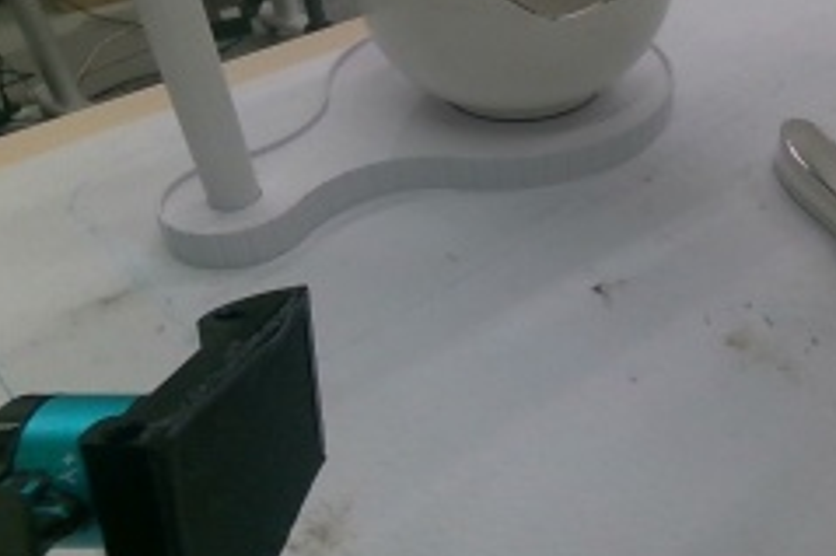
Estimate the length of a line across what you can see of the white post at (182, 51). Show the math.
Physical size ≈ 1.8 cm
Opposite edges: (159, 59), (212, 42)
Size in the image = √((212 − 159)² + (59 − 42)²) = 56 px
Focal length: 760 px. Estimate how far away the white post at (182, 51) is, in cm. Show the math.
Depth = focal length × physical size ÷ size in the image = 760 × 1.8 ÷ 56 = 24.4 cm
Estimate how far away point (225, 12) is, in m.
1.973
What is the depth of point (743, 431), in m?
0.222
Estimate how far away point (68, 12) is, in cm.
206.0
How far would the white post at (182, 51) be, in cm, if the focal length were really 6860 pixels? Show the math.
Depth = focal length × physical size ÷ size in the image = 6860 × 1.8 ÷ 56 = 220.5 cm
